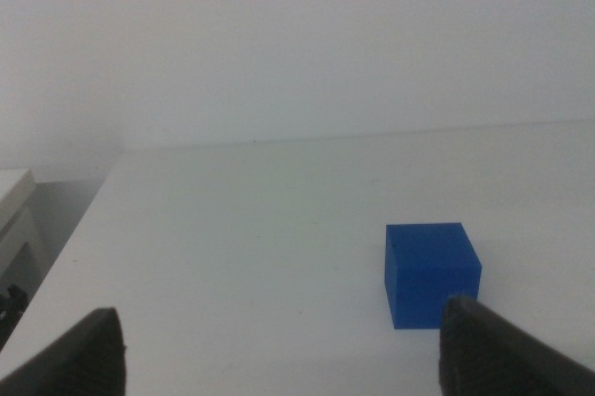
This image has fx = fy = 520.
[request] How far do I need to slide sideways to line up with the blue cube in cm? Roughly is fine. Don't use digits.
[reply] right by nine centimetres
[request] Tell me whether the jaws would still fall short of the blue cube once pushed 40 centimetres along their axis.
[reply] no
